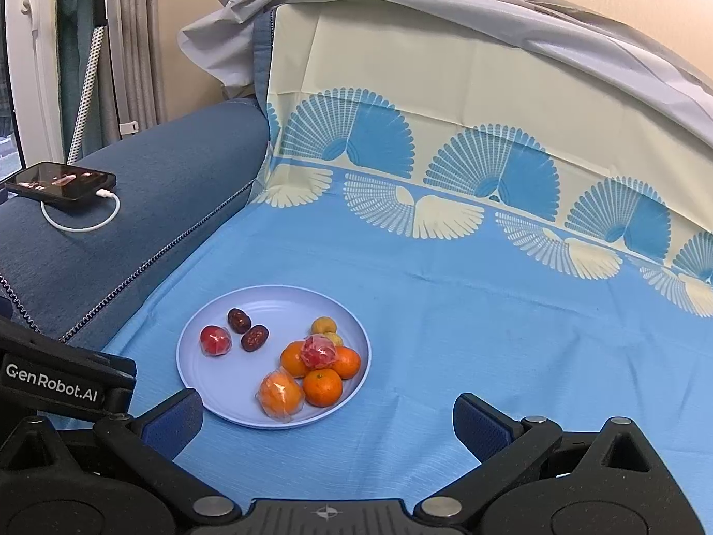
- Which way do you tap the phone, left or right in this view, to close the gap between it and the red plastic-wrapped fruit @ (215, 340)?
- right
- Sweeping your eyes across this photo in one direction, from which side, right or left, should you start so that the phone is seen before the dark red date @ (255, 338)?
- left
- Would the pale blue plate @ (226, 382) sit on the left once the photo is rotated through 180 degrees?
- no
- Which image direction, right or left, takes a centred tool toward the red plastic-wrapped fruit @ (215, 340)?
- left
